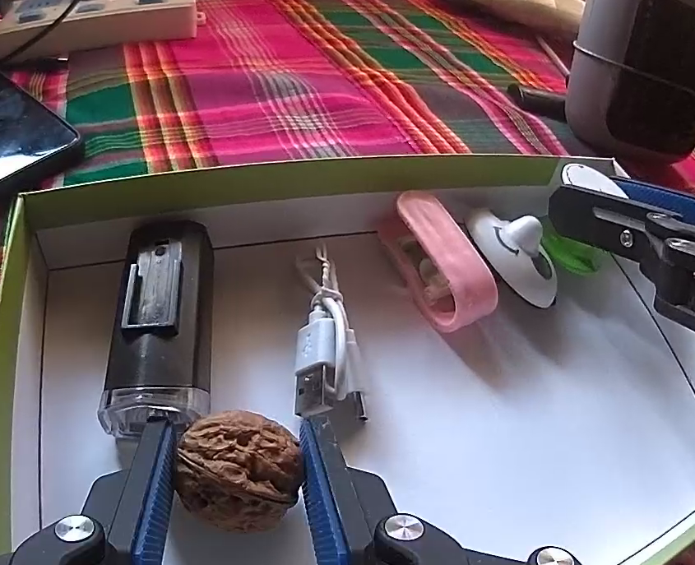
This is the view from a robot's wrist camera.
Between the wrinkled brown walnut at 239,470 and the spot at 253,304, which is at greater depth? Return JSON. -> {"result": "spot at 253,304"}
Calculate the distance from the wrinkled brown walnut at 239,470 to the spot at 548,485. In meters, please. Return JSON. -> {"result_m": 0.10}
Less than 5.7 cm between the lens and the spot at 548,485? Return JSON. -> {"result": false}
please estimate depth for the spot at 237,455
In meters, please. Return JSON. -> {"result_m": 0.10}
